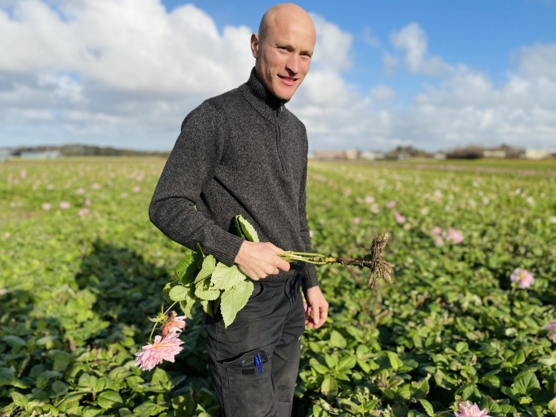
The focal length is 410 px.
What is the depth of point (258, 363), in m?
1.622
